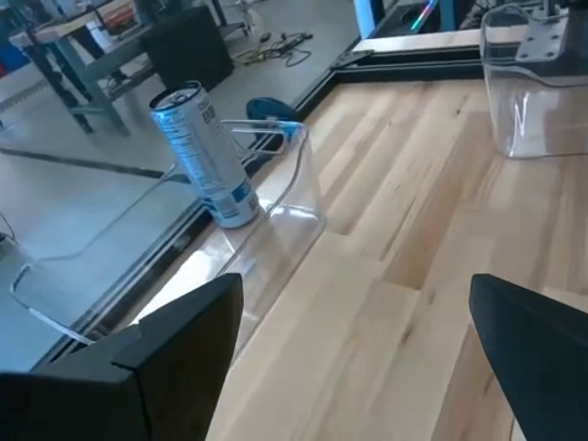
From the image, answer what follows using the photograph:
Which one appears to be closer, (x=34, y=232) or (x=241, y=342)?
(x=241, y=342)

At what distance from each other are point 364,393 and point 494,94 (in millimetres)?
302

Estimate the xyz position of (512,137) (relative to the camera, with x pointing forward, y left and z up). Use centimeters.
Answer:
(39.4, -22.7, 8.6)

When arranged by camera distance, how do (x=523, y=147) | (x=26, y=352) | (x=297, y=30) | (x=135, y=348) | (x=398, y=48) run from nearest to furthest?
(x=135, y=348) → (x=523, y=147) → (x=398, y=48) → (x=26, y=352) → (x=297, y=30)

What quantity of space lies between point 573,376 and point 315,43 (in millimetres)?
3879

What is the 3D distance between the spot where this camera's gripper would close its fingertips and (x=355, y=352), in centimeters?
21.5

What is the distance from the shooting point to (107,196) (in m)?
2.72

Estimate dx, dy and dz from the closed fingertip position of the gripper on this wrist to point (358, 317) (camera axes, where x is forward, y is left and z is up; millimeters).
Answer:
(218, -35, -61)

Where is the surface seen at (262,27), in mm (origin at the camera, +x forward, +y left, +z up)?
(4042, 308, 1949)

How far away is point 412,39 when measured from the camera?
28.16 inches

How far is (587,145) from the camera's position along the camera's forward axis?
379 mm

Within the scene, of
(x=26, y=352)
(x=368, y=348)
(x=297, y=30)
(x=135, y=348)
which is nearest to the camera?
(x=135, y=348)

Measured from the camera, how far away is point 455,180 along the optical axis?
16.15 inches

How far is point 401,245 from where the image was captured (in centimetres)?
36.9

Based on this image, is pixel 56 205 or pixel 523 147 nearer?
pixel 523 147

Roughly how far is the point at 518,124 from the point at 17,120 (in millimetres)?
5064

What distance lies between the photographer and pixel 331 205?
44.7 centimetres

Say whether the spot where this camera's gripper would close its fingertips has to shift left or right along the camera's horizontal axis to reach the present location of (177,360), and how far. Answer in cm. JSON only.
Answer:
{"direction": "left", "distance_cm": 3.9}

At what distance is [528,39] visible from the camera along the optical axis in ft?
1.76

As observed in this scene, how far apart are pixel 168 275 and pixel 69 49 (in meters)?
3.45

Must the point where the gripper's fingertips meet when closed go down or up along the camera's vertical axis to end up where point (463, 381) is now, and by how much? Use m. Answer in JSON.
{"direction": "down", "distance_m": 0.090}

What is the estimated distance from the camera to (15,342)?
1925mm

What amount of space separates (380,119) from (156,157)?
2.62 meters

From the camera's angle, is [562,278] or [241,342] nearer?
[562,278]

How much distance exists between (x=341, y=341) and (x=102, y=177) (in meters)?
3.01

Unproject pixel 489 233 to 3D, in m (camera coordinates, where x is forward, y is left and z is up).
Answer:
(0.344, -0.177, -0.012)

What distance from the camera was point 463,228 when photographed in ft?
1.18
